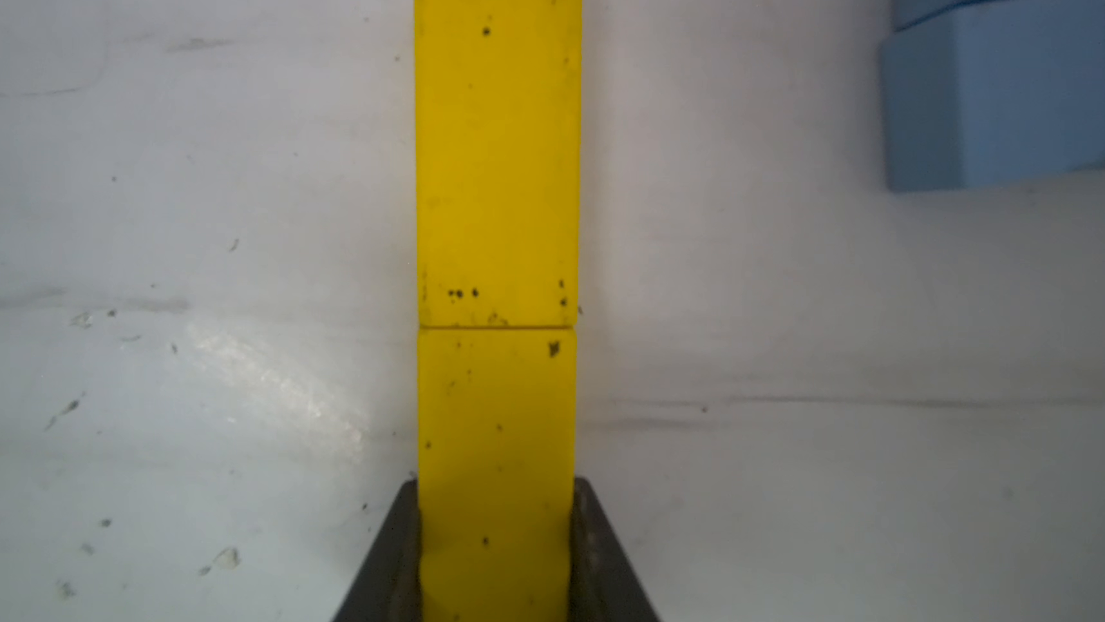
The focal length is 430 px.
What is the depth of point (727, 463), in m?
0.099
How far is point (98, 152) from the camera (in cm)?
8.9
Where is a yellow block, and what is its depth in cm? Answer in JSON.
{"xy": [494, 378], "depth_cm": 8.0}
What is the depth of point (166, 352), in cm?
9.3
